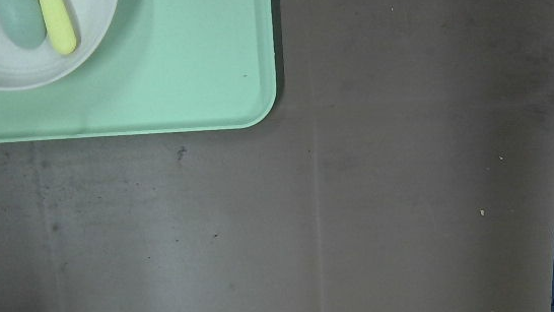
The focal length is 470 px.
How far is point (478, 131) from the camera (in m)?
0.432
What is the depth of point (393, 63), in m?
0.418
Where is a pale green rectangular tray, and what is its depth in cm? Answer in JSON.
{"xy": [182, 61], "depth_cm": 41.2}
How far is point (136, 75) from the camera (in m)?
0.413
